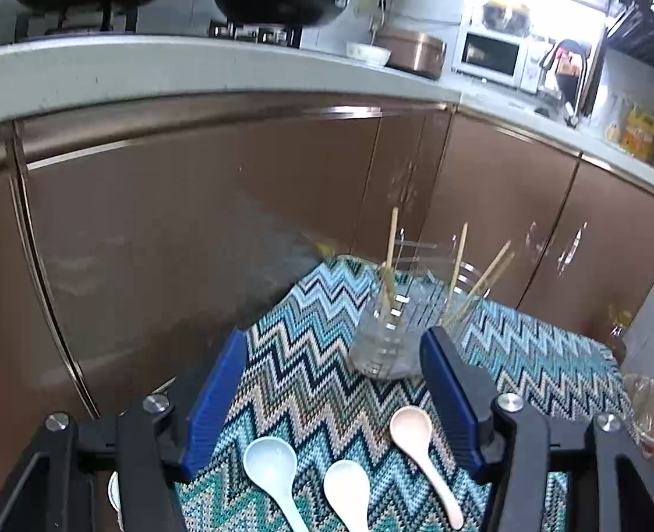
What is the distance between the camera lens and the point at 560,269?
1.047m

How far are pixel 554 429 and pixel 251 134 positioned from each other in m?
0.356

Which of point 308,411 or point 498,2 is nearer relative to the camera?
point 308,411

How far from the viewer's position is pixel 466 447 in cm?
7.3

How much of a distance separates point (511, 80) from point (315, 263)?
1.367m

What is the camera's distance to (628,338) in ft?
3.012

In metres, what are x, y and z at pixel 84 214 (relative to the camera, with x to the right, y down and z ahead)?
(-0.185, -0.035, 0.224)

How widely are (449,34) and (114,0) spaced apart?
61.88 inches

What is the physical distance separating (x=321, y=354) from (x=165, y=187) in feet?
0.919

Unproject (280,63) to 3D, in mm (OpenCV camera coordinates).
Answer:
(-49, -208, 325)

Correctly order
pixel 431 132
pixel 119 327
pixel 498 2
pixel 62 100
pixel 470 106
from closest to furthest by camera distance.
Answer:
pixel 62 100
pixel 119 327
pixel 431 132
pixel 470 106
pixel 498 2

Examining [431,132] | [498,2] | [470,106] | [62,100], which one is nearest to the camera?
[62,100]

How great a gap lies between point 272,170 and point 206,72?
0.524ft

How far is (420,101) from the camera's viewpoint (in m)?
0.740

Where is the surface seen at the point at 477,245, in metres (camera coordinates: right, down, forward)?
(0.535, -0.067, 1.195)

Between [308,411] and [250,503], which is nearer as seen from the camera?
[250,503]

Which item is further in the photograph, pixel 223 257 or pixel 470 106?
pixel 470 106

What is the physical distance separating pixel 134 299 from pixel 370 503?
0.970ft

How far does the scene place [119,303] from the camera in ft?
0.956

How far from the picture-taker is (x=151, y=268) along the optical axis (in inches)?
12.19

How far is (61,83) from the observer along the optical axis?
159 millimetres

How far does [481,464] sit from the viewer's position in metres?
0.066

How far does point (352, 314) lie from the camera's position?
1.751 ft
